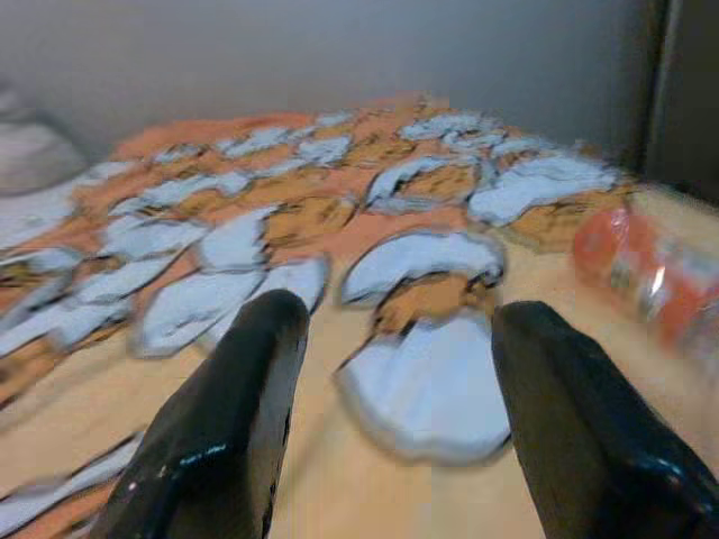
distance from camera to point (369, 218) (meters)?

0.50 metres.

Determine whether point (440, 337) is positioned at a distance of less than 0.5 metres from the camera.

Yes.

Figure out whether point (603, 199) or point (637, 371) is nearer the camera.

Point (637, 371).

Point (439, 413) from point (440, 337), distance (meters)?

0.06 metres.

What distance separates point (637, 371) from point (369, 218) (meters)?

0.31 metres.

